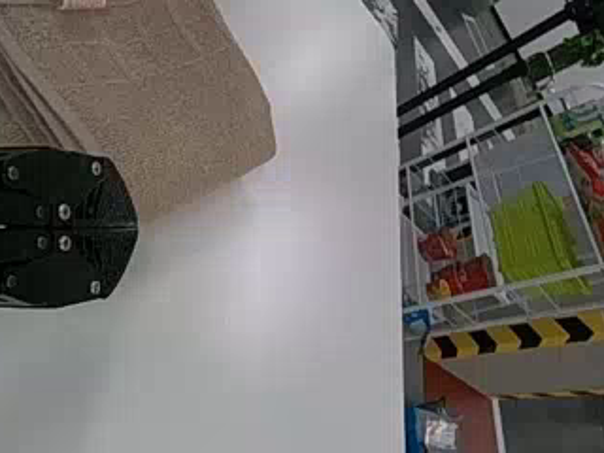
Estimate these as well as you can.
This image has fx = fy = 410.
**How far is the point at (180, 251) from me, looking through this camera, in cm?**
28.9

**How far from the camera would you say the towel seen at (168, 104) is, in cm?**
27.9

**Which lies at a shorter distance from the camera: the point at (459, 63) or the point at (316, 359)?**
point at (316, 359)

**For the point at (446, 393) and the point at (83, 67), whose distance to the camera is larger?**
point at (446, 393)

**camera to the point at (586, 423) distance pls
Answer in cm.**
391.6

**Is the point at (72, 359) less than 10 cm out from the lens? Return a boolean.**
False

**what is distance between the point at (83, 67) and the towel seen at (168, 104)
Answer in cm.**
5.7

